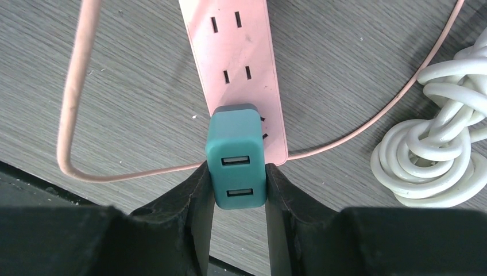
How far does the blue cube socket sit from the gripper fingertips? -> approximately 1.4 in
